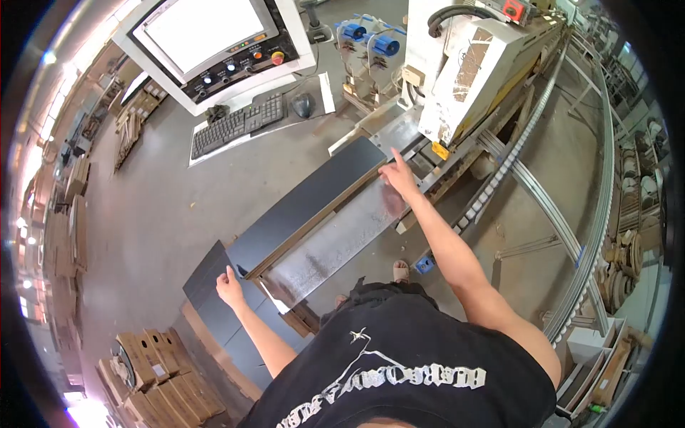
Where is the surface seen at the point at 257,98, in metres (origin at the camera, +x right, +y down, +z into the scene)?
(-0.335, -0.459, 0.709)

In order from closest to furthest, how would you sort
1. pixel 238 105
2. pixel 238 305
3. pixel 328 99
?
pixel 238 305 → pixel 328 99 → pixel 238 105

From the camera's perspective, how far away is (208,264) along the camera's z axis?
1.30 meters

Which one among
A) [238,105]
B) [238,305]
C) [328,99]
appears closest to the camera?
[238,305]

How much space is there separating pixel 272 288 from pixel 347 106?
5.437 ft

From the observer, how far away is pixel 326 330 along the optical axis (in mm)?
368

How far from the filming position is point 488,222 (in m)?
1.47

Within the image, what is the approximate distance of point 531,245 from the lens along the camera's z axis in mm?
1181

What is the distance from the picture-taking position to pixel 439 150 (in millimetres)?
617

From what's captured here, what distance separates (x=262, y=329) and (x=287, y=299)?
7.28 inches

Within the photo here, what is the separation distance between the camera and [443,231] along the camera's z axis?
1.432 feet

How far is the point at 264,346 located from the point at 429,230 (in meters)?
0.47

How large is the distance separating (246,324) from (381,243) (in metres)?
1.26

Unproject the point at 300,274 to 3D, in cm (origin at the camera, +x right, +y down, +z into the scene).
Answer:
(-13.3, 17.5, 64.1)

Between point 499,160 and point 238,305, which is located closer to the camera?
point 238,305

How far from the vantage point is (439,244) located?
44.2cm

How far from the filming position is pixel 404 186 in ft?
1.66

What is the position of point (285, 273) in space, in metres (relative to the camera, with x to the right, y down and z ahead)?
(-0.181, 0.174, 0.650)

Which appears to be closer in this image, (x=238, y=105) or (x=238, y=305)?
(x=238, y=305)

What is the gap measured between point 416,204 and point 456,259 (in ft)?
0.53

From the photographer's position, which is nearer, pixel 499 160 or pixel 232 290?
pixel 232 290

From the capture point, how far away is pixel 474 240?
5.020 ft

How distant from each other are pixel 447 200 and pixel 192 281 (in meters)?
2.19
